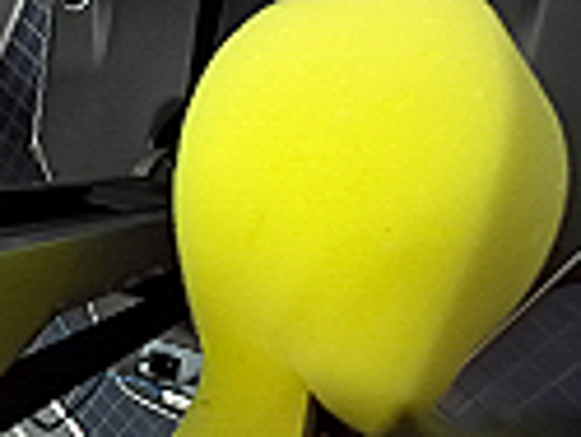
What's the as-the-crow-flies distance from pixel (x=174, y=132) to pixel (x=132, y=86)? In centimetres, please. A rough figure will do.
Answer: 9 cm
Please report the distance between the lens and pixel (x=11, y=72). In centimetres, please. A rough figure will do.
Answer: 93 cm
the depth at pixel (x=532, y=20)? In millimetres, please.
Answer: 344 mm
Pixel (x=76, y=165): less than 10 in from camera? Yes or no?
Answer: no
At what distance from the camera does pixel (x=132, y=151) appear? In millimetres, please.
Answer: 478 mm
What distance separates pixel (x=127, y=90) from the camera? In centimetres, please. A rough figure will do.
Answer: 48 cm
